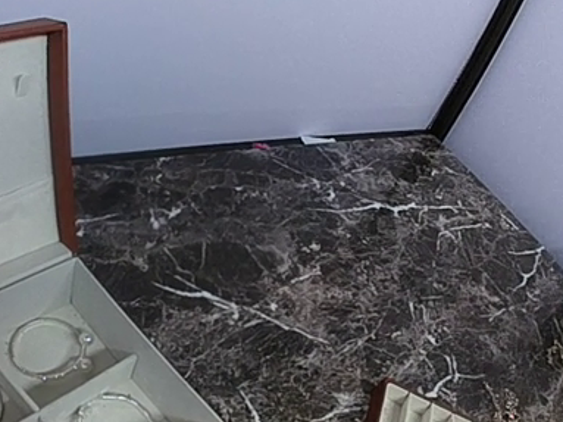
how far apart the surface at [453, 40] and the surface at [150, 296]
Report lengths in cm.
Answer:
Roughly 68.1 cm.
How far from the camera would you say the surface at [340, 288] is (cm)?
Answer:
Looks like 52.2 cm.
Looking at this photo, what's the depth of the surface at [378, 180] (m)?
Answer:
0.717 m.
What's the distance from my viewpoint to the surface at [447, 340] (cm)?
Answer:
52.8 cm or so.
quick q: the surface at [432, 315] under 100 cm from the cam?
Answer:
yes
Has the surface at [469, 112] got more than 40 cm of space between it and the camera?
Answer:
yes
